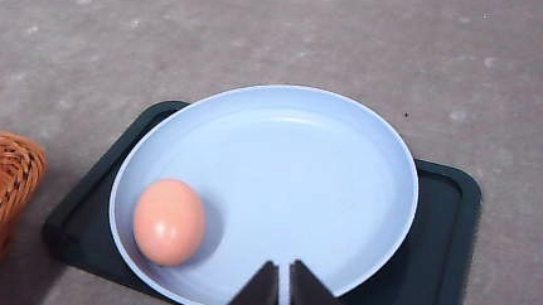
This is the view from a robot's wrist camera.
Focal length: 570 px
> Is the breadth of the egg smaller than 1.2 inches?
No.
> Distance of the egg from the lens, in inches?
13 inches.
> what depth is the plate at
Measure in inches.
16 inches.
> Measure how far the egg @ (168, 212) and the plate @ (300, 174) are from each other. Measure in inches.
4 inches.
